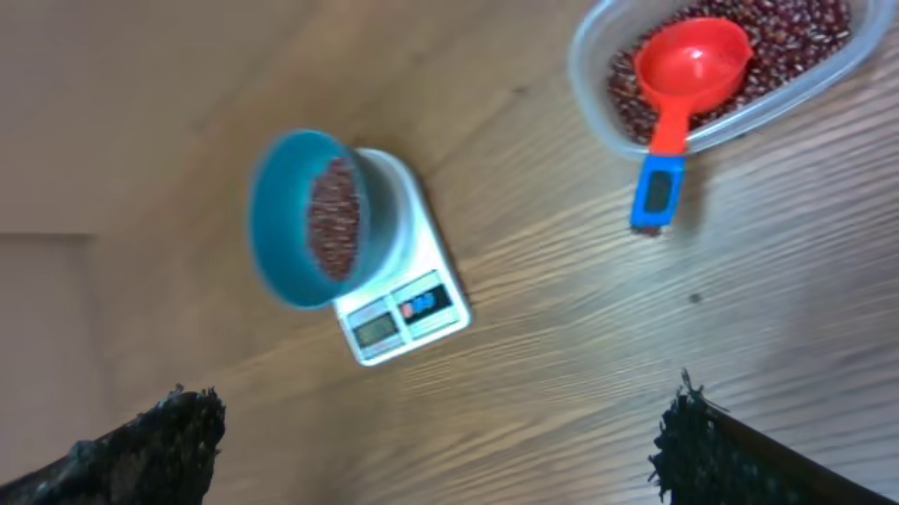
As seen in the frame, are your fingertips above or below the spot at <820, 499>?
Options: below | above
above
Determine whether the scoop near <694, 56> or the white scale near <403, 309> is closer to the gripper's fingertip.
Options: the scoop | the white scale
the scoop
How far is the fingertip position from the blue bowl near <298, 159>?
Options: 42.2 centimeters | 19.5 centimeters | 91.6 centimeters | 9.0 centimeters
42.2 centimeters
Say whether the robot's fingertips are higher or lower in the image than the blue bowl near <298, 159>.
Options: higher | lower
lower
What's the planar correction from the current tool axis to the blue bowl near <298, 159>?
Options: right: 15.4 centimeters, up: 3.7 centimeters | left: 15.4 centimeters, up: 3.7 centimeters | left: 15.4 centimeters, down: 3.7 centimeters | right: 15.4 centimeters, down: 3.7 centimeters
left: 15.4 centimeters, down: 3.7 centimeters
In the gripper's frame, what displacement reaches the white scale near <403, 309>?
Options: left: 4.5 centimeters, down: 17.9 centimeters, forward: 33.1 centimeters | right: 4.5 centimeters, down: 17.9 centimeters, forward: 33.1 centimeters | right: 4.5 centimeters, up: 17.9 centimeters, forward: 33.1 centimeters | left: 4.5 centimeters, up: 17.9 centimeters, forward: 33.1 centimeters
left: 4.5 centimeters, down: 17.9 centimeters, forward: 33.1 centimeters
